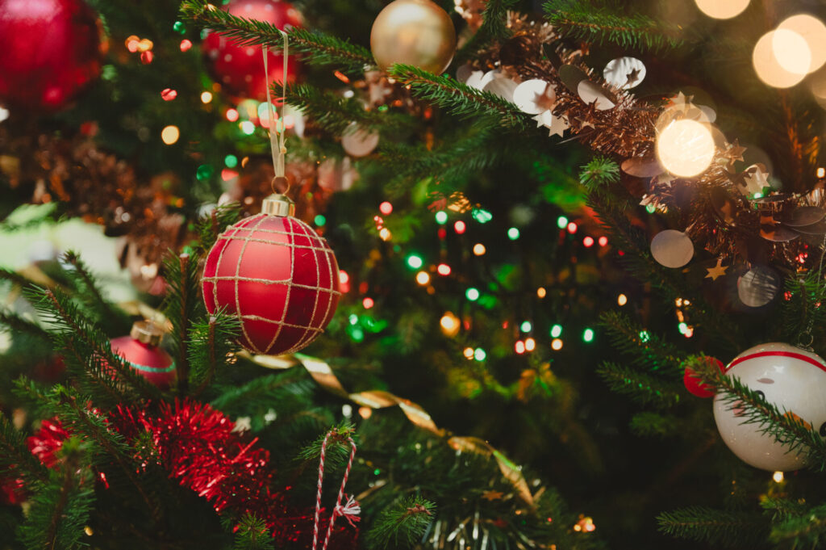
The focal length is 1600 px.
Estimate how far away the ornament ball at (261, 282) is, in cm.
94.0
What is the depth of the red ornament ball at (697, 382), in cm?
99.0
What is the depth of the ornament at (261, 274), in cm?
94.0
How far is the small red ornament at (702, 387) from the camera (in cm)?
99.0
